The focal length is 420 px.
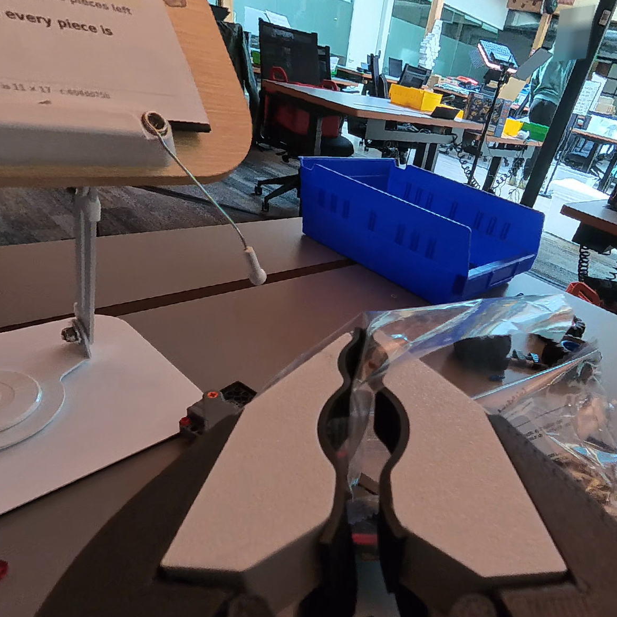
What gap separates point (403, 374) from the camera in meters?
0.105

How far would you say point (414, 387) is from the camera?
0.324 ft

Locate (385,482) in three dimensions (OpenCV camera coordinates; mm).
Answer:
(15, 33, 73)

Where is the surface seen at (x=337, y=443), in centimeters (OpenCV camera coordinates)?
(0.8, 3.6, 10.5)

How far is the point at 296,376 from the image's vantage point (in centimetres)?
10.9

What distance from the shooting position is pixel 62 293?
1.423ft

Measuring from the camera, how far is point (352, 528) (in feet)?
0.687

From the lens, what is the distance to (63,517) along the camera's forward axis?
0.228m

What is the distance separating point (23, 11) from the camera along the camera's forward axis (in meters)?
0.227

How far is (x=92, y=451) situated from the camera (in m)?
0.265

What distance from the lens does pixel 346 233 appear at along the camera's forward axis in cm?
60.5

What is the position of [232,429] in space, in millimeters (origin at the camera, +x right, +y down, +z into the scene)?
(-15, 27, 91)
